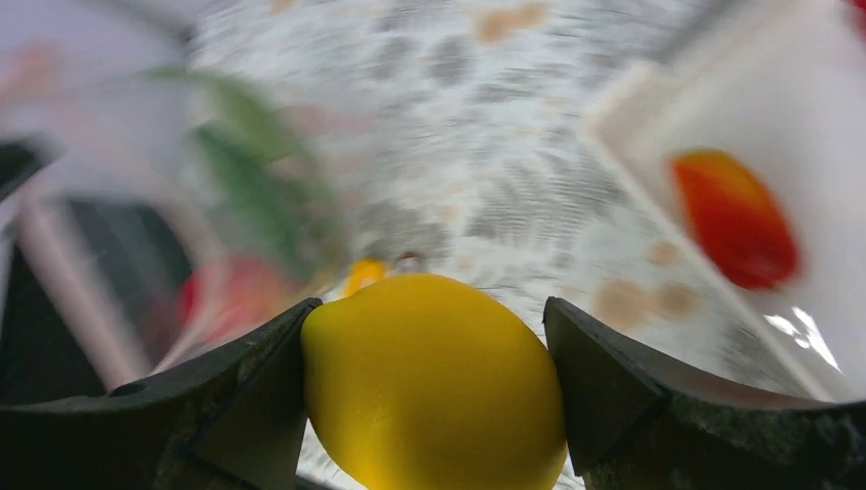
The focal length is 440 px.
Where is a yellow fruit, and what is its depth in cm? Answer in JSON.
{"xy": [434, 395], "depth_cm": 10.1}
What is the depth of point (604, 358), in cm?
9.4
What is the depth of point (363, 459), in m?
0.101
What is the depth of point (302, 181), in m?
0.367
